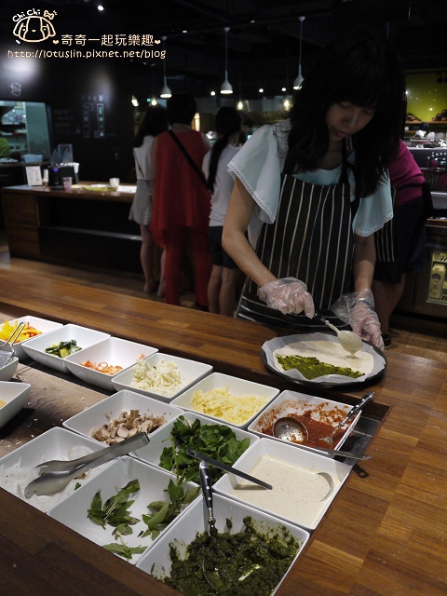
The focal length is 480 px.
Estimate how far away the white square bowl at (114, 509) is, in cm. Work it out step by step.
Endpoints: (48, 513), (198, 488)
Actual size ≈ 24.6 cm
Size in the image = √((198 − 48)² + (513 − 488)²) = 152 px
Distance from the camera = focal length × actual size / size in the image = 480 × 24.6 / 152 = 77.7 cm
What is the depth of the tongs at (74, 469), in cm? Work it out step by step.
Endpoints: (27, 484), (148, 444)
Actual size ≈ 21.9 cm
Size in the image = √((148 − 27)² + (484 − 444)²) = 127 px
Distance from the camera = focal length × actual size / size in the image = 480 × 21.9 / 127 = 82.8 cm
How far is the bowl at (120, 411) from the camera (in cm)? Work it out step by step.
Endpoints: (62, 425), (181, 410)
Actual size ≈ 23.8 cm
Size in the image = √((181 − 62)² + (425 − 410)²) = 120 px
Distance from the camera = focal length × actual size / size in the image = 480 × 23.8 / 120 = 95.2 cm
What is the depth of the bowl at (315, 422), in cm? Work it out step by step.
Endpoints: (249, 425), (349, 449)
Actual size ≈ 20.1 cm
Size in the image = √((349 − 249)² + (449 − 425)²) = 103 px
Distance from the camera = focal length × actual size / size in the image = 480 × 20.1 / 103 = 93.7 cm
